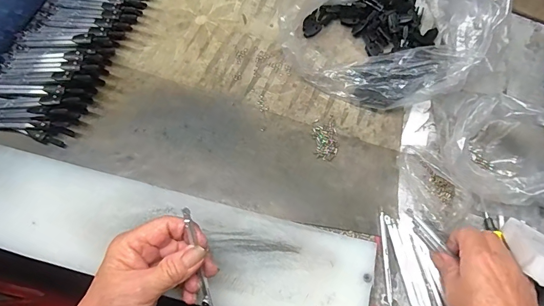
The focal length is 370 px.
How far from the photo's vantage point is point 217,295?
1.099ft

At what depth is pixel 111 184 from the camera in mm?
374

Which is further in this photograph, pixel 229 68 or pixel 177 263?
pixel 229 68

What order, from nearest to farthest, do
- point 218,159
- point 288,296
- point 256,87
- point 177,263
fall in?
point 177,263 → point 288,296 → point 218,159 → point 256,87

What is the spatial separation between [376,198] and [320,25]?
0.769ft

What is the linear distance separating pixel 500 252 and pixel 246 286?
223 millimetres

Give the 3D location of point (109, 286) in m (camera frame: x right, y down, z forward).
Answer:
(-0.116, 0.095, 0.268)

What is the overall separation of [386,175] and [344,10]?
221 millimetres

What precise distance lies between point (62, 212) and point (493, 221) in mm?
436

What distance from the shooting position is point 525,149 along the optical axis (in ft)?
1.33

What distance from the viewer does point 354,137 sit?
419 mm

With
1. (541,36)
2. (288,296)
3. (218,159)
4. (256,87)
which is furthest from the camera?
(541,36)

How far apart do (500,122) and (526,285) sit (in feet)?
0.62

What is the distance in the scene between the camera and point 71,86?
38.3 cm

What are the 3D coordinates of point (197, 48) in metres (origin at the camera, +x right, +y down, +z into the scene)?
(-0.092, -0.131, 0.455)

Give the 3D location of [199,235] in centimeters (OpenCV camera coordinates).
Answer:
(-5.8, 6.5, 29.4)

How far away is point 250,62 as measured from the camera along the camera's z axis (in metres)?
0.45

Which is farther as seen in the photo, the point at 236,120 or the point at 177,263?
the point at 236,120

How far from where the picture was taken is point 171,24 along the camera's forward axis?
463 millimetres

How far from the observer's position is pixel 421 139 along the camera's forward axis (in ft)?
1.37

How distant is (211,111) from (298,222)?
160mm

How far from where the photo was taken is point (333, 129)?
1.378ft

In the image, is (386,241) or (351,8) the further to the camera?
(351,8)
